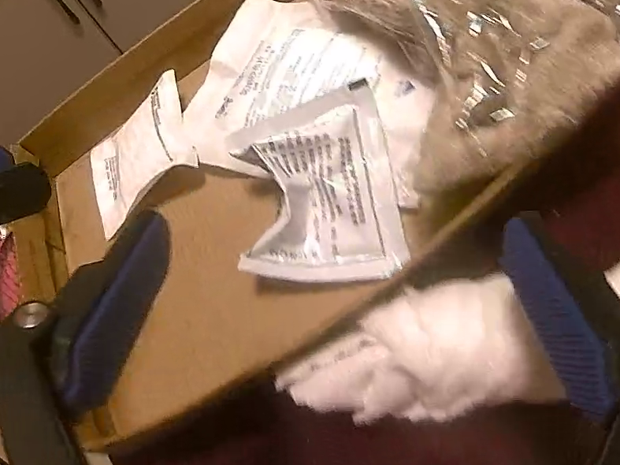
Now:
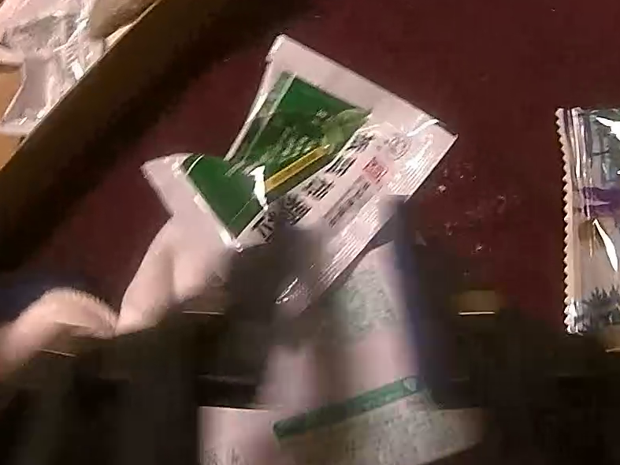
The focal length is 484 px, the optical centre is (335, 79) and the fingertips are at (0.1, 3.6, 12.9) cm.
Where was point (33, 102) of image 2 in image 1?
[292, 238]
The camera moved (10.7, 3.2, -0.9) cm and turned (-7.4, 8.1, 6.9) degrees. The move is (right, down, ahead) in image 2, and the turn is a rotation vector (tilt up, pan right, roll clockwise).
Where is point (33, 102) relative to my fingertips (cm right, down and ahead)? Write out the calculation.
Same point in image 1: (292, 238)
Lens distortion: too large to triangulate
Depth ≈ 19.9 cm
Right of the camera ≈ -14.5 cm
Down from the camera ≈ 1.1 cm
From the fingertips = (right, down, depth) - fingertips = (-14.5, 1.1, 19.9) - (0.1, 3.6, 12.9) = (-14.6, -2.5, 7.0) cm
If I closed now, would that point be between the fingertips? no
